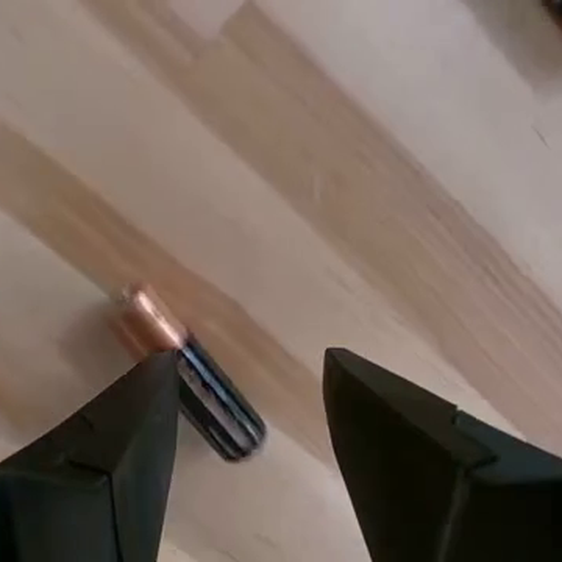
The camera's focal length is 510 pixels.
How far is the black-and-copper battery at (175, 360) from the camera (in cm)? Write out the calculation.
Actual size ≈ 4.9 cm
Edge pixels: (120, 295), (254, 452)
Apparent size = √((254 - 120)² + (452 - 295)²) = 206 px
Distance = focal length · actual size / apparent size = 510 · 4.9 / 206 = 12.1 cm
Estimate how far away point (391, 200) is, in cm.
12.5
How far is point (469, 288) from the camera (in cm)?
13.5
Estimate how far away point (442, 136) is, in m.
0.124
